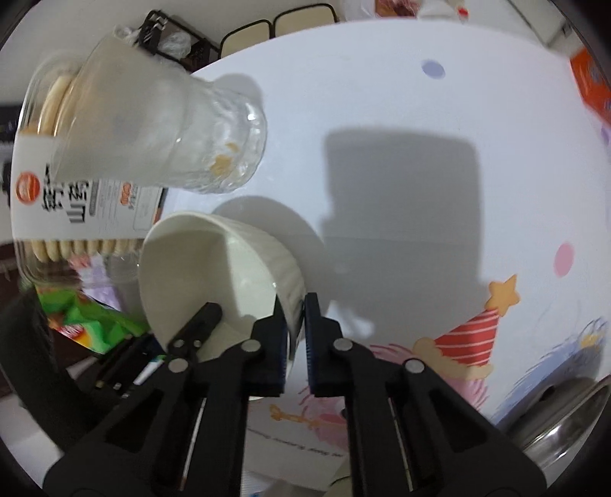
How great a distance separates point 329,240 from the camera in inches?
5.61

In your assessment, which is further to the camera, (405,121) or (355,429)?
(405,121)

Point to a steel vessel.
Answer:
[565, 424]

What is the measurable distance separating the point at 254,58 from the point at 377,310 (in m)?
0.20

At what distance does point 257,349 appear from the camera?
7.7 centimetres

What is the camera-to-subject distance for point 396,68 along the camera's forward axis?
0.353 feet

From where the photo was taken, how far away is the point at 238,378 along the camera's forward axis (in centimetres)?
6.2

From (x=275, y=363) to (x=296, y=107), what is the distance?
144mm

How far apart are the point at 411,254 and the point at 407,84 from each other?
10.5 cm

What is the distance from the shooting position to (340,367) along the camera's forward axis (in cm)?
7.2

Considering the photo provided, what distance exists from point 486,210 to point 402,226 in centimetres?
5.6

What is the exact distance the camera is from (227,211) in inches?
6.60

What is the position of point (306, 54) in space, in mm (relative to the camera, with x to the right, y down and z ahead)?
(8, -129, 126)

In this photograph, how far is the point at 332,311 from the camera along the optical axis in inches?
5.84

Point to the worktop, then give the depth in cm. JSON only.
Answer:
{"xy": [400, 95], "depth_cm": 11.1}

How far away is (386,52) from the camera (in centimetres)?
10.7

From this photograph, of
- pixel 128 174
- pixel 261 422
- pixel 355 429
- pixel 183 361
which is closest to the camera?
pixel 355 429

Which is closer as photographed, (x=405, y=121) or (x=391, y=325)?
(x=405, y=121)

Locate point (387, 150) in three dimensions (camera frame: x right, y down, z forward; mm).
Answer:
(53, -51, 121)
